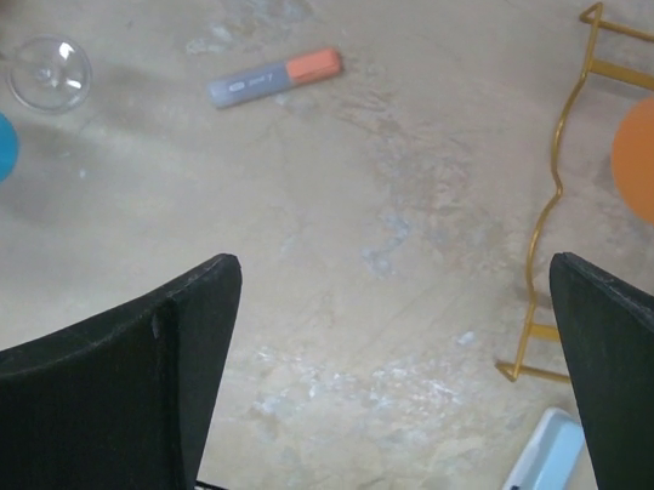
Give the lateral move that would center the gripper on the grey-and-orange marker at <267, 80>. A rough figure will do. The left/right displacement of the grey-and-orange marker at <267, 80> relative to the tool tip is 114 millimeters to the left.
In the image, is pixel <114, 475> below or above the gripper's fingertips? Pixel <114, 475> appears below the gripper's fingertips in the image.
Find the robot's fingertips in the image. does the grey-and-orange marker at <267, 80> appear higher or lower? The grey-and-orange marker at <267, 80> is higher in the image.
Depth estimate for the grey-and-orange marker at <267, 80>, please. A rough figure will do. The scene depth at the grey-and-orange marker at <267, 80> is 457 millimeters.
